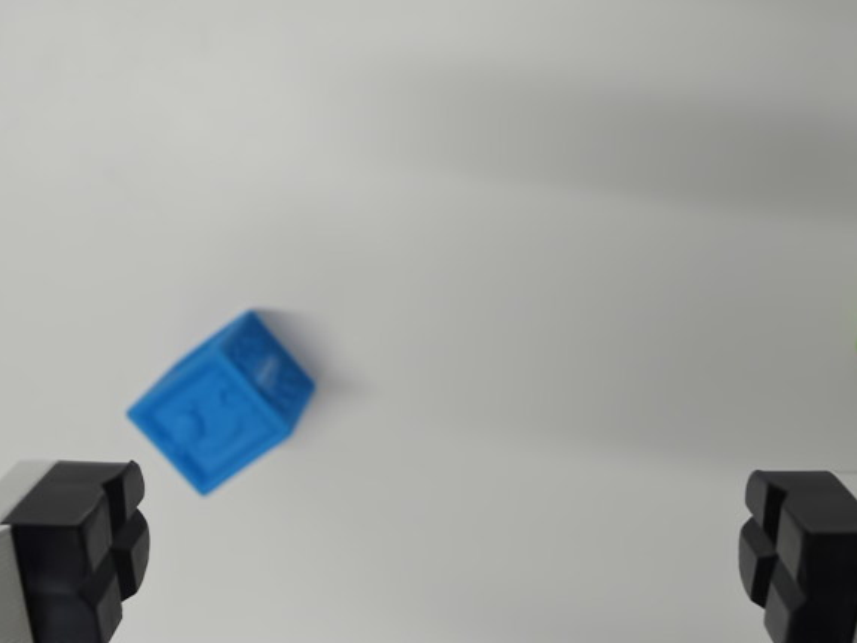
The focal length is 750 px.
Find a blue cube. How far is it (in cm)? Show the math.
Location: (231, 400)
Opposite edges: (166, 456), (288, 353)
Size in pixels = sqrt((288 - 166)**2 + (456 - 353)**2) = 160 px
Physical size ~ 7.3 cm
Distance = focal length * physical size / size in pixels = 750 * 7.3 / 160 = 34.2 cm
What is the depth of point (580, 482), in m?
0.402
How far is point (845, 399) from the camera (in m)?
0.384
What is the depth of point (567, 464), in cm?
39.9
